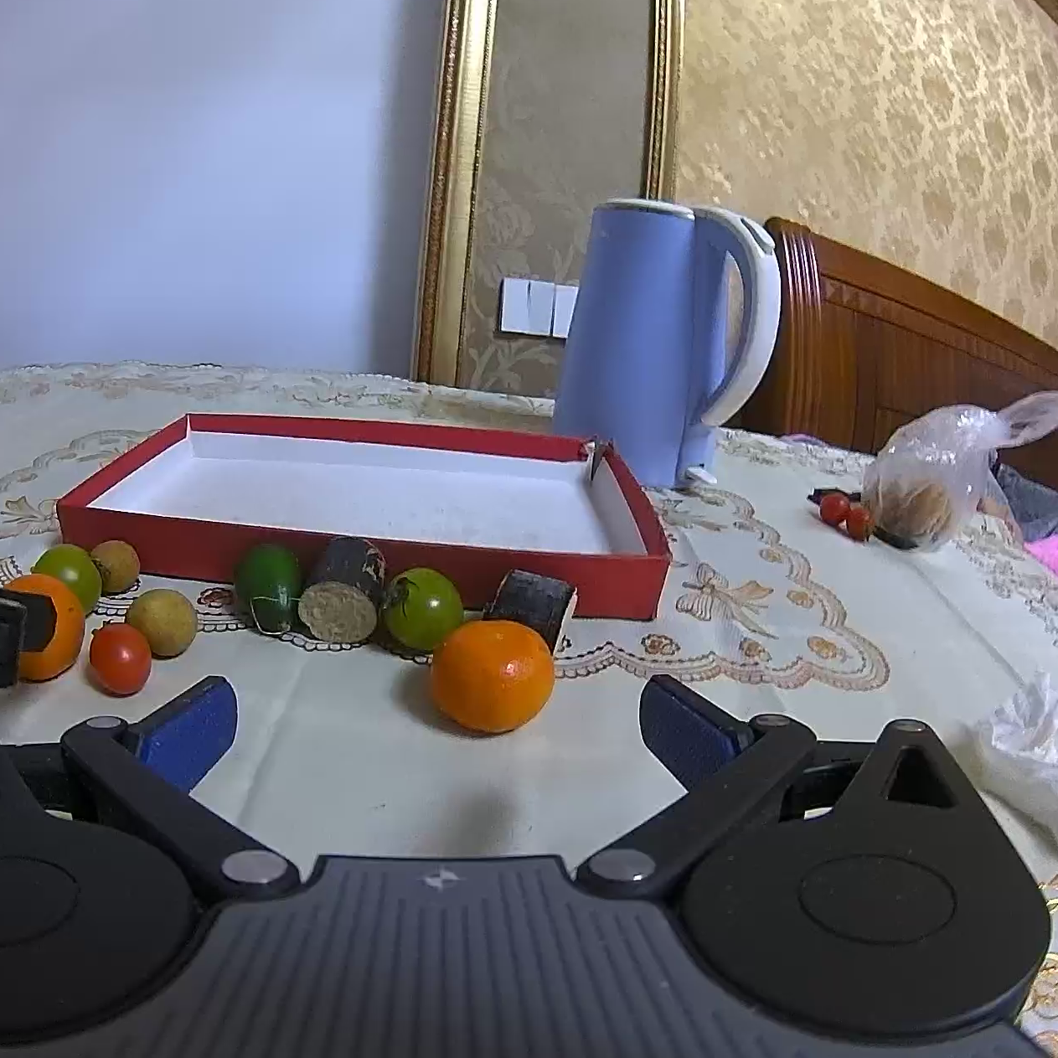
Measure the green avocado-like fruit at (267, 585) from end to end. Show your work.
Actual span ≈ 4.0 cm
Opposite edges: (267, 544), (267, 634)
Apparent span = 634 - 544 = 90 px
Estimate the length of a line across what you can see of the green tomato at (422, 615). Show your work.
Actual span ≈ 3.5 cm
Opposite edges: (416, 652), (431, 569)
Apparent span = √((431 - 416)² + (652 - 569)²) = 84 px
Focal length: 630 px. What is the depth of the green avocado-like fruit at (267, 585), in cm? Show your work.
Depth = focal length · actual span / apparent span = 630 · 4.0 / 90 = 28.0 cm
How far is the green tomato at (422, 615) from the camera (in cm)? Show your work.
Depth = focal length · actual span / apparent span = 630 · 3.5 / 84 = 26.2 cm
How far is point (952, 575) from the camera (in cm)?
37.4
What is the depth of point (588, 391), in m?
0.490
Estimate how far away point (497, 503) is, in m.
0.412
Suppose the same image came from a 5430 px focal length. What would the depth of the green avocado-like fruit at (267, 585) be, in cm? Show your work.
Depth = focal length · actual span / apparent span = 5430 · 4.0 / 90 = 241.3 cm
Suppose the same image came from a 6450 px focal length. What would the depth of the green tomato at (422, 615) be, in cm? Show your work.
Depth = focal length · actual span / apparent span = 6450 · 3.5 / 84 = 268.8 cm
